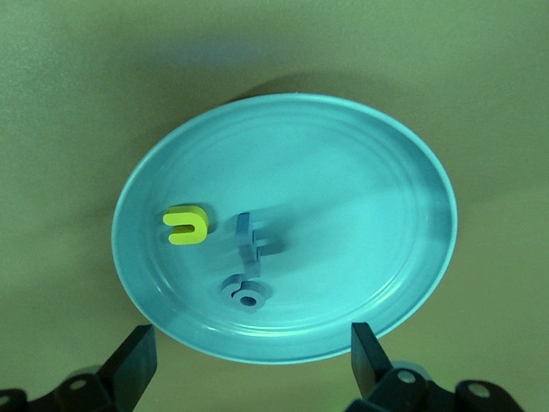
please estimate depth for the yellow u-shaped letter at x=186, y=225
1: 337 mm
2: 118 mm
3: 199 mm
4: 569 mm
3: 199 mm
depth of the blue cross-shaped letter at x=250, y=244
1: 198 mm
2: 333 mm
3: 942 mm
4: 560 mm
1: 198 mm
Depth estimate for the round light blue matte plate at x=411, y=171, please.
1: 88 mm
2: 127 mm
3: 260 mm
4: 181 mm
4: 181 mm
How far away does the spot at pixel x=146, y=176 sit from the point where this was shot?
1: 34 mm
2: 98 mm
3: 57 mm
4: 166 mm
4: 166 mm
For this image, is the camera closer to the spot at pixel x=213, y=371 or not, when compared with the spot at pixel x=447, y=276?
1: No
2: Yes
1: No
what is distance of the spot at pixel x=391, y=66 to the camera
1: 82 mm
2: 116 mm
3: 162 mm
3: 162 mm
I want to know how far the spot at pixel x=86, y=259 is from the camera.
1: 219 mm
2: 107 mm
1: 219 mm
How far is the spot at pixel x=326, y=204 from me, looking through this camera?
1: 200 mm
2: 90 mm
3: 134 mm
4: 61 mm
1: 200 mm
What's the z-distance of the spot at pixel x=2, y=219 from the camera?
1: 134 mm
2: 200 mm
2: 200 mm
